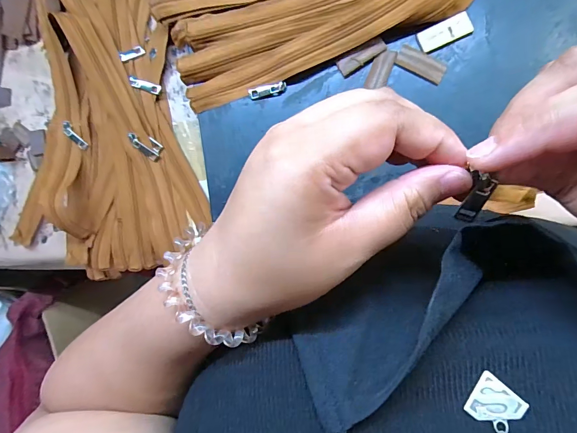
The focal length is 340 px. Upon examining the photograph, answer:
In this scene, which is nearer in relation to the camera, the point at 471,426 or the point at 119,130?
the point at 471,426

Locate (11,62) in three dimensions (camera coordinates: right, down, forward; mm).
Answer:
(-344, -193, 452)

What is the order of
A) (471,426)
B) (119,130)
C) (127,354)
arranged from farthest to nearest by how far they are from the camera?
(119,130), (127,354), (471,426)

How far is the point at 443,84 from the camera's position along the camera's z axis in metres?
0.331

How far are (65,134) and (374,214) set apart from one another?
1.404ft

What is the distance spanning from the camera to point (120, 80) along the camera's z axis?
403mm

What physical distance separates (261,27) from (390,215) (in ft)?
0.956

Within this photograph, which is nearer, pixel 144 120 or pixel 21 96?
pixel 144 120

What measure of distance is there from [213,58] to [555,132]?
1.092 feet

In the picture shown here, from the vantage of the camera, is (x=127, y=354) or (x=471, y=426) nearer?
(x=471, y=426)

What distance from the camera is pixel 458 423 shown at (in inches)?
5.62

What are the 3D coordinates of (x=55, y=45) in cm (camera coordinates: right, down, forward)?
(-26.3, -19.5, 40.9)

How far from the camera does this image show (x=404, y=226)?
0.143m

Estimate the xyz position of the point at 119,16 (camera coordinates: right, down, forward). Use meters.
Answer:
(-0.190, -0.227, 0.404)

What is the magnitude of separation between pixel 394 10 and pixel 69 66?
36.7 cm

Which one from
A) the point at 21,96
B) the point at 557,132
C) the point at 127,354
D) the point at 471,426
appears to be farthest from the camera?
the point at 21,96

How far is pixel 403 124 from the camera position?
12.9 centimetres

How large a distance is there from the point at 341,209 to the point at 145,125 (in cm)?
33.7

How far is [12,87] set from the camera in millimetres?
458

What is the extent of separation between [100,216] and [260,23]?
0.287 metres

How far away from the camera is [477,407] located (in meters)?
0.144

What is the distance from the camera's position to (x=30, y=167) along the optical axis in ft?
1.508

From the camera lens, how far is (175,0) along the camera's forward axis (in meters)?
0.369
